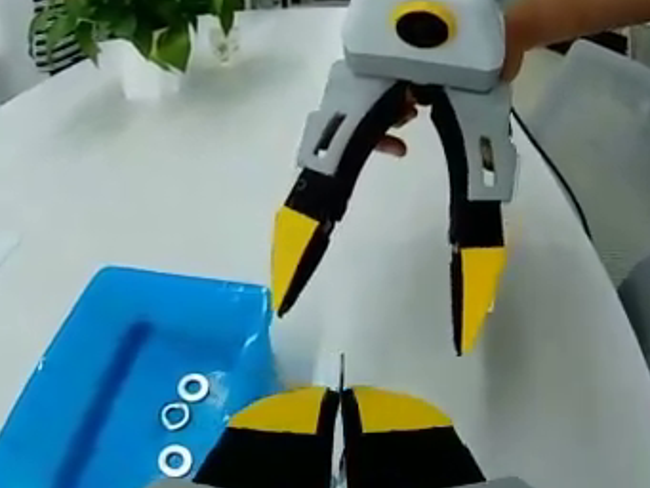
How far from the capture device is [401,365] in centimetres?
24.4

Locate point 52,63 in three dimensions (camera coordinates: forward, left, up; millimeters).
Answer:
(1131, 1024, 636)

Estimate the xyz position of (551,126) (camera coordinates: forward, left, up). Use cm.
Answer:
(45.7, -30.1, 15.0)

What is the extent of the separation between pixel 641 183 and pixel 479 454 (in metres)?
0.306

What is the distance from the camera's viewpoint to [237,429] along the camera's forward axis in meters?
0.083

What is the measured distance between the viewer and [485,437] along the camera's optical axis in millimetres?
199

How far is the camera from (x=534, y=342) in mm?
247

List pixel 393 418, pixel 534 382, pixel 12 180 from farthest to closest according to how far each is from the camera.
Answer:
pixel 12 180 → pixel 534 382 → pixel 393 418

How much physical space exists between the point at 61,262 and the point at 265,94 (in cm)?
43.9

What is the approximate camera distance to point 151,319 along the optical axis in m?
0.258

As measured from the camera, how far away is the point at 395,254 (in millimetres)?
325

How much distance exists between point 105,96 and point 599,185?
86.0 centimetres

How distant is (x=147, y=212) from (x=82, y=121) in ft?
1.267

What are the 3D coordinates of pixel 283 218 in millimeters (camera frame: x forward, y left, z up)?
(189, 20, 12)

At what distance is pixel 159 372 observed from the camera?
23.6 cm

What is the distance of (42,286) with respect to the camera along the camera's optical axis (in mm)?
294

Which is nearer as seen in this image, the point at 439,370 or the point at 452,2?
the point at 452,2

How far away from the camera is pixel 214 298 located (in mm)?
233

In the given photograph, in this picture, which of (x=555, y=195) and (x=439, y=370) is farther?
(x=555, y=195)

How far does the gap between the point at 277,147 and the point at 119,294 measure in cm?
29.0

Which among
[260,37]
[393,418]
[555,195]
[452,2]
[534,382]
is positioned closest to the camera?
[393,418]

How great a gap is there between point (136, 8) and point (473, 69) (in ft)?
1.827

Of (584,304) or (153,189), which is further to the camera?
(153,189)
